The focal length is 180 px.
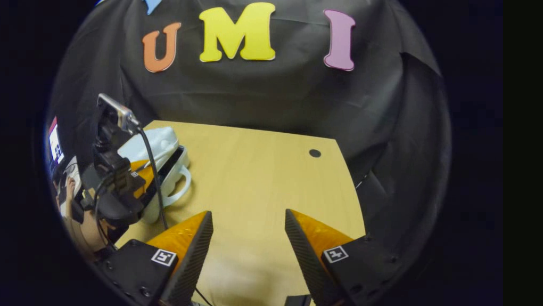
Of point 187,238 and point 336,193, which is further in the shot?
point 336,193

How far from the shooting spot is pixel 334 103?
29.31 inches

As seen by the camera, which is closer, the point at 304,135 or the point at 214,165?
the point at 214,165

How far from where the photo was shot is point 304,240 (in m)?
0.10

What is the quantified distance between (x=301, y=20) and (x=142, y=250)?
84.1cm

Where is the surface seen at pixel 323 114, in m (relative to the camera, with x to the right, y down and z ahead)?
(0.265, -0.208, 0.787)

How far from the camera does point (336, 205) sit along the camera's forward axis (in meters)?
0.50

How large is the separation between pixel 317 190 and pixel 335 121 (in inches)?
17.70

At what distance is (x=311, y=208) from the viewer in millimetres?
487

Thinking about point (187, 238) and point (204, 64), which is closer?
point (187, 238)

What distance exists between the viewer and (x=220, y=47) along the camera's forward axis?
59.0 centimetres

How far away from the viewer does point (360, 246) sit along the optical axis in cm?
7.6

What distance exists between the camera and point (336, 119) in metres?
0.80

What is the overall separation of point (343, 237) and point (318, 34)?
770mm

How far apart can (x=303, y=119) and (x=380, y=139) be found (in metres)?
0.54

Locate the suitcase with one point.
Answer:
(157, 152)

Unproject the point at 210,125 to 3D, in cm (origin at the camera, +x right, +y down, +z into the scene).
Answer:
(-33.6, -17.2, 87.7)

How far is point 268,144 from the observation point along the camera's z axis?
0.76 m
